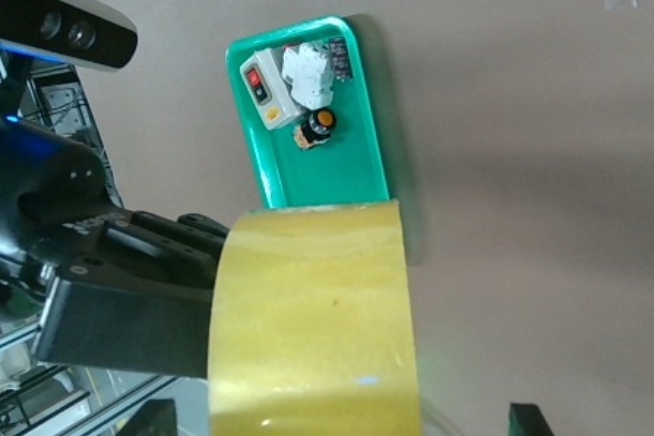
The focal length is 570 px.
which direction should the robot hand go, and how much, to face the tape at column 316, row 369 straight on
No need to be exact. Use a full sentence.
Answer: The in-plane displacement between the gripper axis and the tape at column 316, row 369 amounts to 1 cm left and 2 cm up.
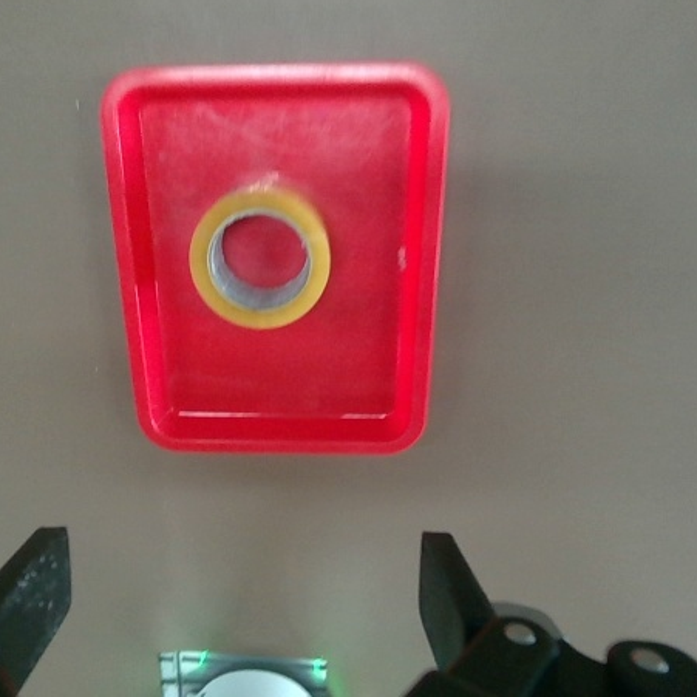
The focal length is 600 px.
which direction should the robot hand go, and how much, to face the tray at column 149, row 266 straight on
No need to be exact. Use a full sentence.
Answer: The in-plane displacement between the gripper axis and the tray at column 149, row 266 amounts to 11 cm left and 7 cm up.
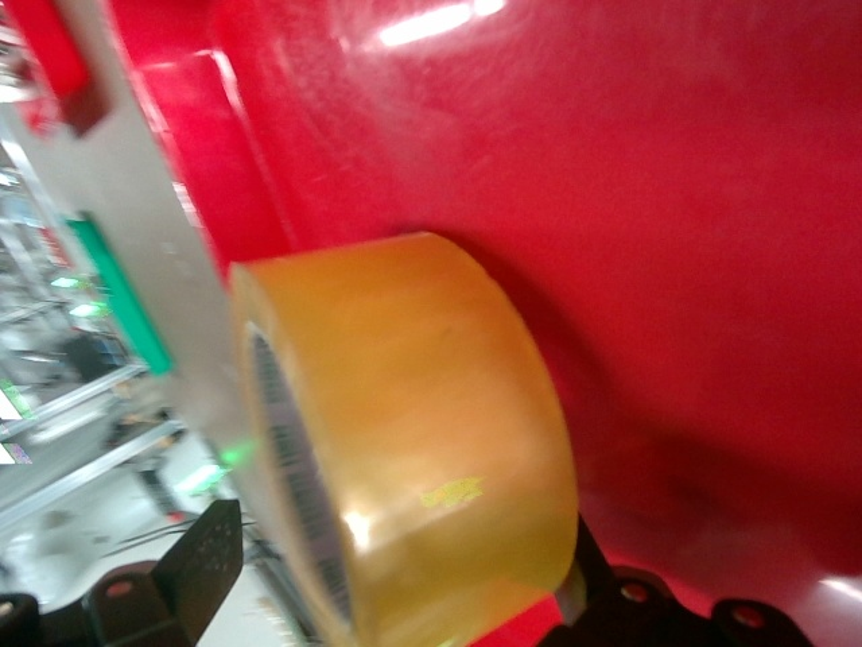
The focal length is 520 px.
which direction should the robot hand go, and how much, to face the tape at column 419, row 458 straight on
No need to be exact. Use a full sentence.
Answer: The in-plane displacement between the gripper axis and the tape at column 419, row 458 amounts to 1 cm right and 4 cm up.
